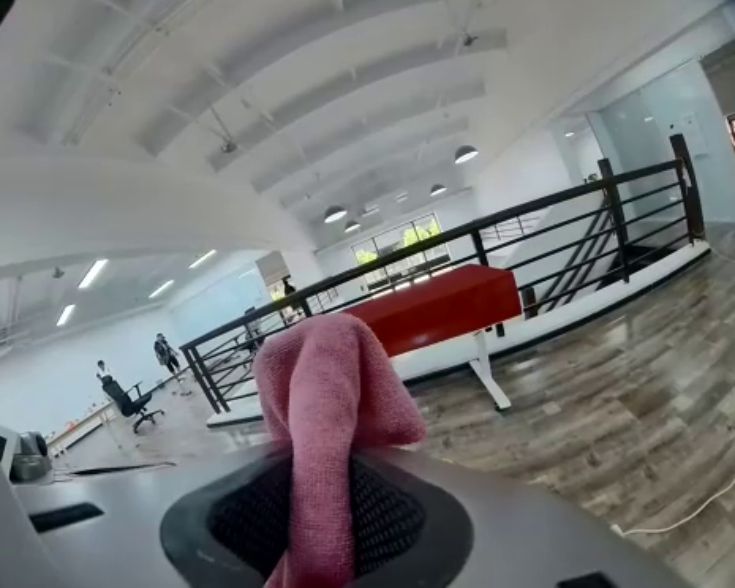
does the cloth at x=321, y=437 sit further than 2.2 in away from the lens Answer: yes
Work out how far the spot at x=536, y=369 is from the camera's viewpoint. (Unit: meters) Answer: around 1.439 m
